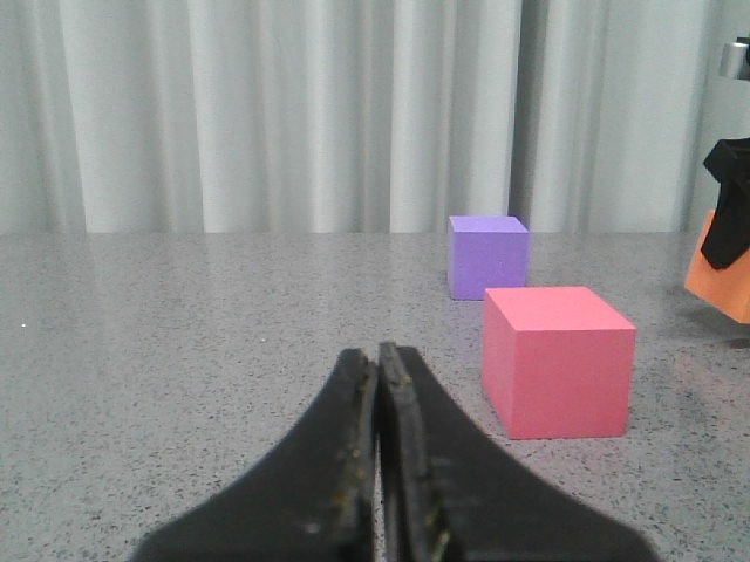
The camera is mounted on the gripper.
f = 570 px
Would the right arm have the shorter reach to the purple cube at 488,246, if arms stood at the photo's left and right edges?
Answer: yes
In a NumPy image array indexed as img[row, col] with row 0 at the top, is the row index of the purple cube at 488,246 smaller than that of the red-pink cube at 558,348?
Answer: yes
